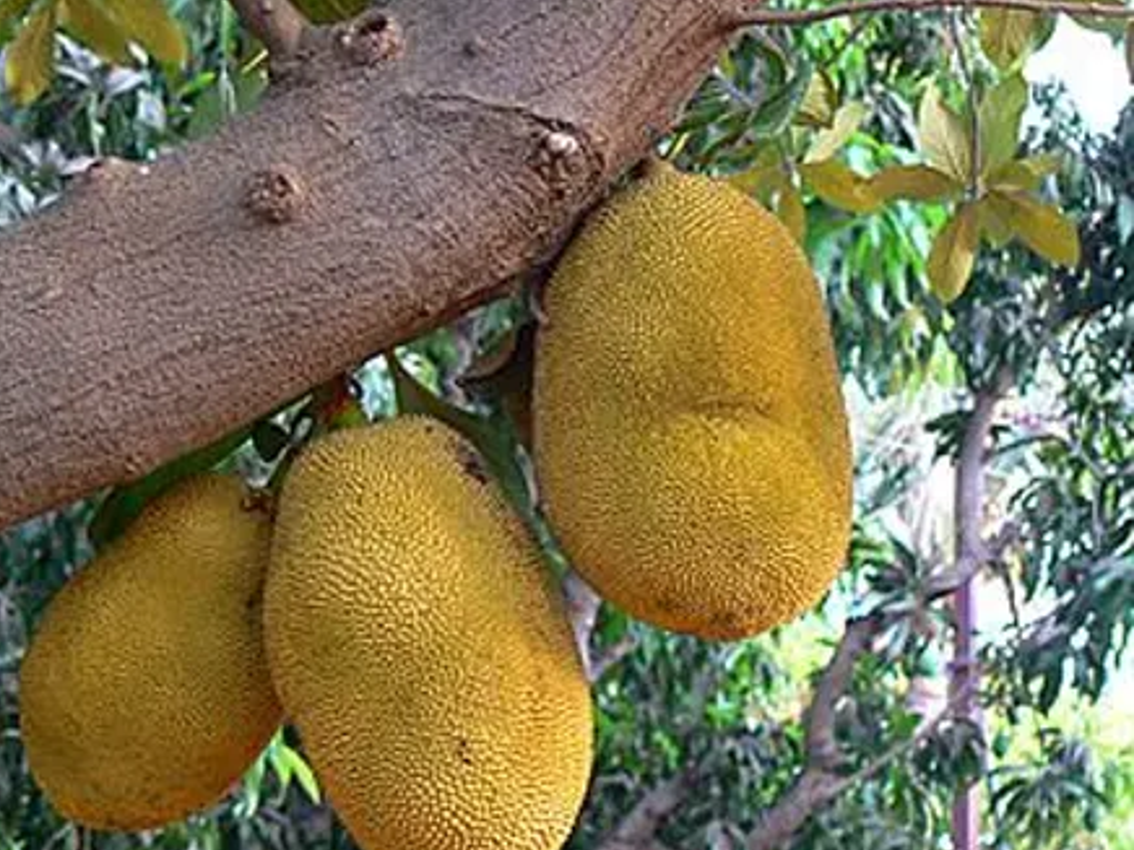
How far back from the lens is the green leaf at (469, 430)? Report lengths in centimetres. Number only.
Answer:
291
